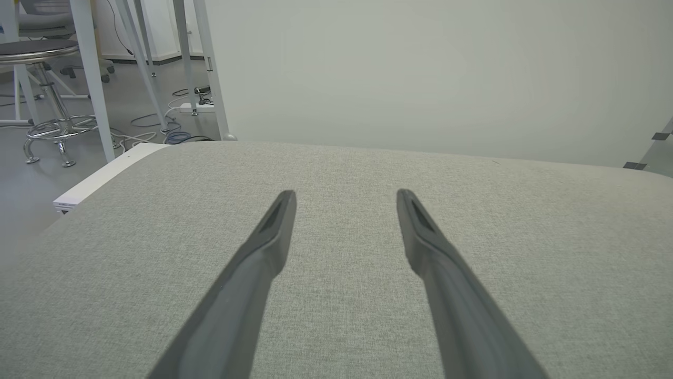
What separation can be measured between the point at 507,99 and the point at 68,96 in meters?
2.636

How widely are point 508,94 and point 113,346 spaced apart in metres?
0.790

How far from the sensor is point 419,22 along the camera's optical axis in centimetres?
54.5

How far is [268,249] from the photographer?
7.5 cm

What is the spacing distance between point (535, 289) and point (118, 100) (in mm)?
2378

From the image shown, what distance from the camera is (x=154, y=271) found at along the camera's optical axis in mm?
235

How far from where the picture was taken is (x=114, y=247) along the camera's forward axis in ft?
0.845

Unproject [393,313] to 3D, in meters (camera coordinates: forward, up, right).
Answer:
(0.213, -0.113, 0.048)

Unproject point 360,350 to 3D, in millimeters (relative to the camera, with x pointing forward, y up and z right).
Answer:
(190, -130, 19)

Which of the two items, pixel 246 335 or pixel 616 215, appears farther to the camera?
pixel 616 215

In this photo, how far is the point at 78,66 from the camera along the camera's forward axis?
2.071 meters

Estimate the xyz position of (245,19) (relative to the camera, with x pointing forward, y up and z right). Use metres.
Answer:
(0.584, 0.370, -0.210)

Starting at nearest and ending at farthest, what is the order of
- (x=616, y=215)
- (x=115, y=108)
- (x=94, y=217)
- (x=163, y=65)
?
(x=94, y=217)
(x=616, y=215)
(x=115, y=108)
(x=163, y=65)

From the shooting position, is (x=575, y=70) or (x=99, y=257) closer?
(x=99, y=257)

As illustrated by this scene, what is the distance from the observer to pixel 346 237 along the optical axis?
0.277m

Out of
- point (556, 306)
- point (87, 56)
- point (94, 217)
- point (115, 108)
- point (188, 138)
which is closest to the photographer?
point (556, 306)

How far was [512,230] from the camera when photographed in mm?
296

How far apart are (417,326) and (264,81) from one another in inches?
25.16

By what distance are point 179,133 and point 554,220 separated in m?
1.529

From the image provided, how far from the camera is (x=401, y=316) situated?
8.30 inches

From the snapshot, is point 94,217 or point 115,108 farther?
point 115,108

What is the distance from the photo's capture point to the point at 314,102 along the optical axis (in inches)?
26.55

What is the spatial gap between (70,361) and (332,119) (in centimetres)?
62.8
